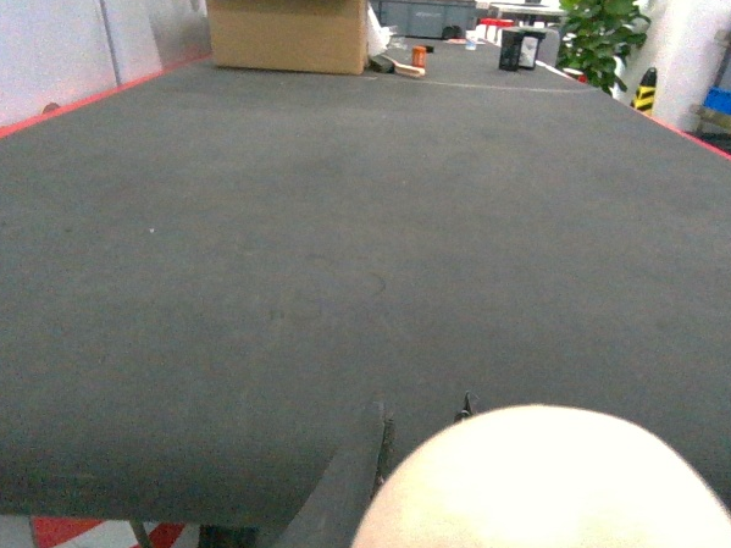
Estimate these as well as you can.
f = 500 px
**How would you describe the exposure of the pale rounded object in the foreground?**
The pale rounded object is very bright and appears overexposed, with little visible surface detail.

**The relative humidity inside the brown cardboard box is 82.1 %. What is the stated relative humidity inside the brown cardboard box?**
82.1 %

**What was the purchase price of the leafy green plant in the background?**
Cannot be determined from the photo.

**What's the depth to the spot at <555, 499>, in mm?**
70mm

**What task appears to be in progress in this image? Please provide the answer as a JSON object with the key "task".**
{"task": "unclear; a pale rounded object is close to the camera above a mostly empty dark surface"}

